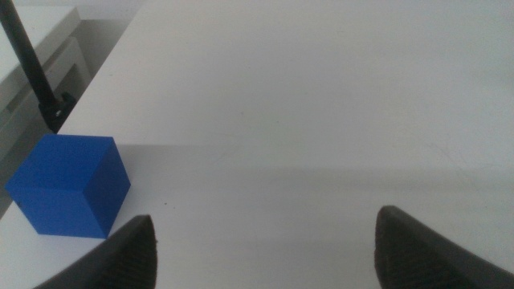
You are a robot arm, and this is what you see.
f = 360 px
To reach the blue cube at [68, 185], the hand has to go left.
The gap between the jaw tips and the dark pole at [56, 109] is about 0.394 m.
